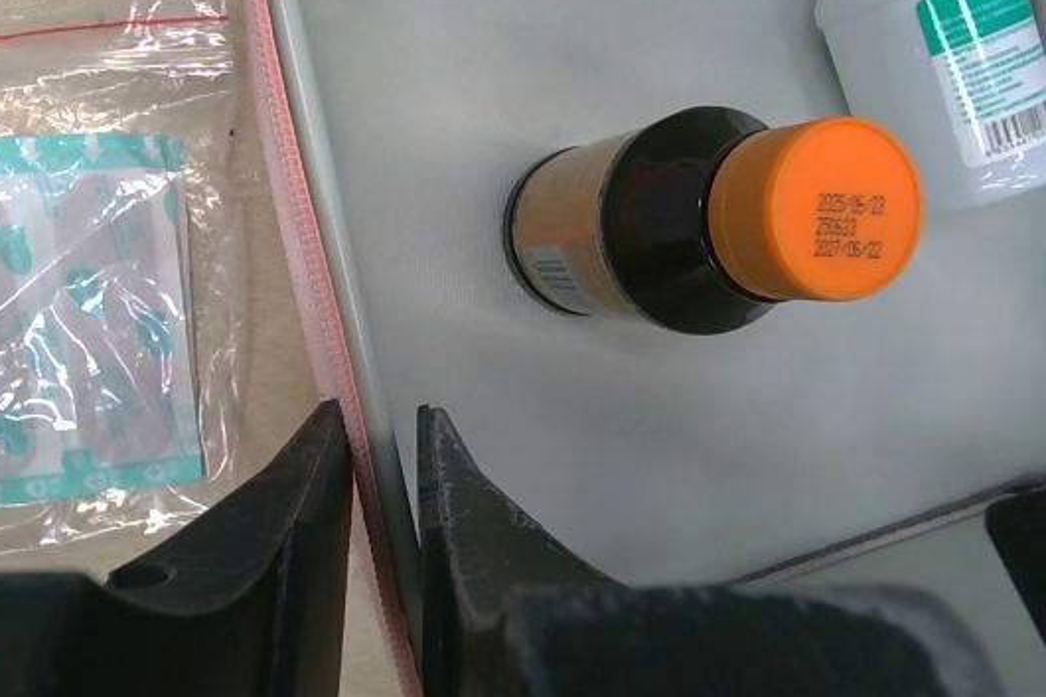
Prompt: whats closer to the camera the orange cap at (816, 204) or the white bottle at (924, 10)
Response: the orange cap

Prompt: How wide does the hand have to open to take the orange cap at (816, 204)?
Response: approx. 1.3 inches

